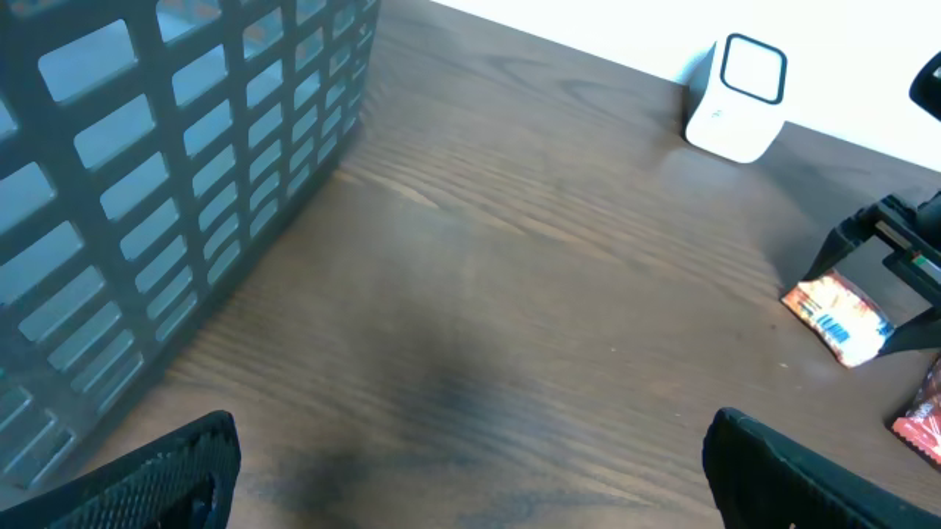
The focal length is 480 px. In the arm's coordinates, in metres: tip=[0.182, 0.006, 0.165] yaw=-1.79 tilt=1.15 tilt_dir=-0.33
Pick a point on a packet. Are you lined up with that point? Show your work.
Packet: pixel (838, 315)
Where the gripper would land if lowered straight down: below the picture
Error right in the picture ≈ 0.333 m
Error up in the picture ≈ 0.175 m
Picture right, in the arm's axes = (cos(yaw), sin(yaw)) = (cos(-1.79), sin(-1.79)) = (-0.217, -0.976)
Picture up, in the arm's axes = (-sin(yaw), cos(yaw)) = (0.976, -0.217)
Move = error right · picture right + error up · picture up = 0.333 · (-0.217, -0.976) + 0.175 · (0.976, -0.217) = (0.099, -0.363) m
New position = tip + move = (0.182, 0.006) + (0.099, -0.363) = (0.281, -0.357) m
Distance to move = √(0.099² + (-0.363)²) = 0.376 m
Lined up (within 0.02 m)? 0.376 ≥ 0.02, so no
